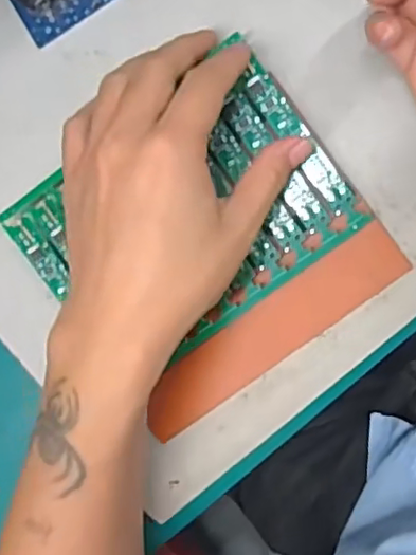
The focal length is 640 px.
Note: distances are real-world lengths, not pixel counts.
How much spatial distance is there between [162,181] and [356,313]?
5.35 inches

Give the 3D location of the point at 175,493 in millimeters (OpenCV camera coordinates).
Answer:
(-17, 123, 382)

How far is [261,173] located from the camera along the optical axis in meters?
0.31

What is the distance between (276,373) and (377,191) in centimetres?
11.4

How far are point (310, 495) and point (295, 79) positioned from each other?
1.208 ft

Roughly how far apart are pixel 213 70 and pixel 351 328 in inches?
6.06

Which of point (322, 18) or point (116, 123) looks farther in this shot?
point (322, 18)

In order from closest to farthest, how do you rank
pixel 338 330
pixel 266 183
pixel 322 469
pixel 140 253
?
pixel 140 253, pixel 266 183, pixel 338 330, pixel 322 469

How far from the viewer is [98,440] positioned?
294 mm

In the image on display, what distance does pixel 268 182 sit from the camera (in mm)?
312

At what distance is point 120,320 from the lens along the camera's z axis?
28.7 cm

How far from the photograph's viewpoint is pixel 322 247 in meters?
0.34

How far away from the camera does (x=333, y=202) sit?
13.17 inches

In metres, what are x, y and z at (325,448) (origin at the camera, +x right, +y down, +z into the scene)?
(0.103, 0.146, 0.551)

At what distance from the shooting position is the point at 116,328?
287 millimetres

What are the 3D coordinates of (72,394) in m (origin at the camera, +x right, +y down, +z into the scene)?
(-0.057, 0.051, 0.295)

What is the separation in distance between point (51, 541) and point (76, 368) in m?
0.08

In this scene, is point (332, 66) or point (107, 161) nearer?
point (107, 161)

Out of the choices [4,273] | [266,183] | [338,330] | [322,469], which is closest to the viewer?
[266,183]

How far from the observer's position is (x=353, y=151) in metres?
0.34

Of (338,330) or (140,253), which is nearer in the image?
(140,253)

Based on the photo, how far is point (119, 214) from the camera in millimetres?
285

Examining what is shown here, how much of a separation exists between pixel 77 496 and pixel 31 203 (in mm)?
159
